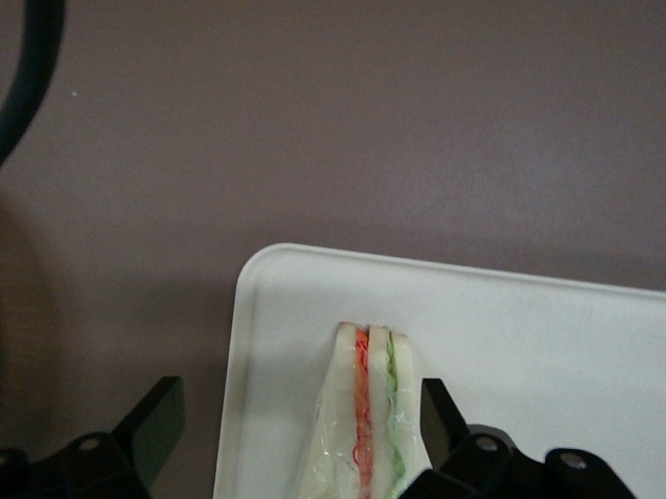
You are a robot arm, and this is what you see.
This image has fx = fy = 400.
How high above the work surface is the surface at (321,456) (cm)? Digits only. 3.6
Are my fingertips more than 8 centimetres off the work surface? yes
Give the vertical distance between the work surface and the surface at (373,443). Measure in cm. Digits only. 4.8
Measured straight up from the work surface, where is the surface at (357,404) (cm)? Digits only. 3.6
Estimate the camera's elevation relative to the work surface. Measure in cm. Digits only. 27.3
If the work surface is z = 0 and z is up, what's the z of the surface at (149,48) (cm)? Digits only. 0.0
